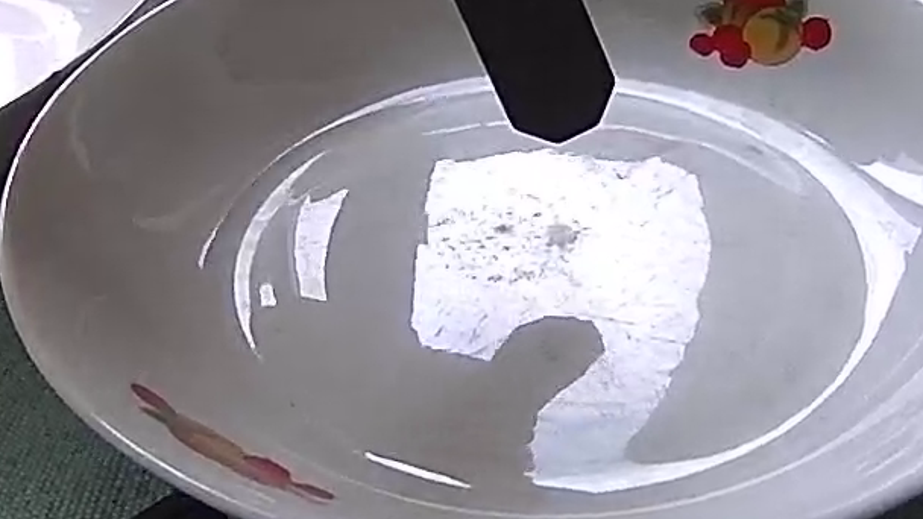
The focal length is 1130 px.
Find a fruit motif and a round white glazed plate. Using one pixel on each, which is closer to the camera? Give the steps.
Fruit motif: pixel (755, 26), depth ≈ 23.7 cm
Round white glazed plate: pixel (392, 328), depth ≈ 18.1 cm
Compare the depths: 18.1 < 23.7
Closer to the camera: round white glazed plate
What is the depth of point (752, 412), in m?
0.167
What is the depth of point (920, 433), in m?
0.140
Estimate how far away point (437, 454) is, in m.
0.160
